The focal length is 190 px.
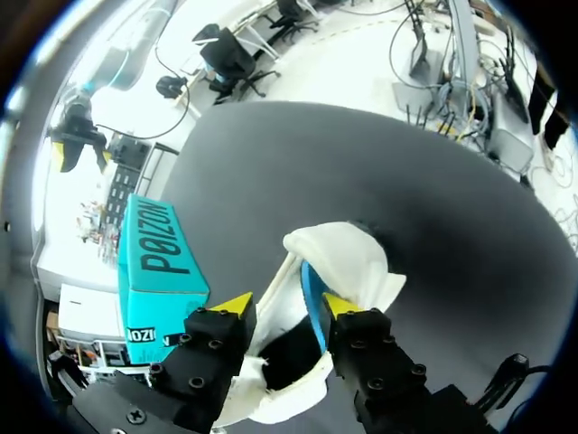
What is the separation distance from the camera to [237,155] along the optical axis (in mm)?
369

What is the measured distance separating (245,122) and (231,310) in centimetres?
41.5

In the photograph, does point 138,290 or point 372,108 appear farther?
point 372,108

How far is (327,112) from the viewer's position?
10.11 inches

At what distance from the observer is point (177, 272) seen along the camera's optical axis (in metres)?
0.310

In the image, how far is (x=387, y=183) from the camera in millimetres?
187

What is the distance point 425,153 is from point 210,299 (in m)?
0.409

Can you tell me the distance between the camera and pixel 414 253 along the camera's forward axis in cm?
15.6

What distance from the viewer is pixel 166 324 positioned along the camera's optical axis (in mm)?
273

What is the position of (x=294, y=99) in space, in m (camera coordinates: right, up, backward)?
(0.042, 1.116, -1.480)

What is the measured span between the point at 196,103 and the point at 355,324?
10.248 ft

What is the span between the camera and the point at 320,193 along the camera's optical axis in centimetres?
23.5

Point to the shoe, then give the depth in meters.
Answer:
[348, 262], 0.113 meters

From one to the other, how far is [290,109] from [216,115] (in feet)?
1.177

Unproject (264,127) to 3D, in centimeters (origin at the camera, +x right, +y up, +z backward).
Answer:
(-5.1, 18.8, -34.0)

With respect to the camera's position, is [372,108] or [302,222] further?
[372,108]

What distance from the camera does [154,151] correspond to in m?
2.149

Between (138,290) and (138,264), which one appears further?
(138,264)
